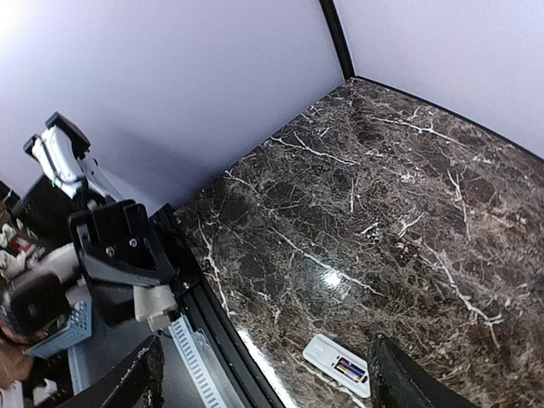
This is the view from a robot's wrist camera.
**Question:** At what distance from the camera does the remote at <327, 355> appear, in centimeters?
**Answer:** Roughly 40.2 cm

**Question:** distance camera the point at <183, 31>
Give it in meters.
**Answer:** Roughly 0.591 m

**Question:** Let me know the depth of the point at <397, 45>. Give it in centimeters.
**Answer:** Roughly 64.2 cm

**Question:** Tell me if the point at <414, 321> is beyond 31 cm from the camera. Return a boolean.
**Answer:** True

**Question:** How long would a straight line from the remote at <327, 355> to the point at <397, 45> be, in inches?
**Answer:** Roughly 29.4 in

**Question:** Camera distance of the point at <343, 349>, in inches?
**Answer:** Roughly 15.9 in

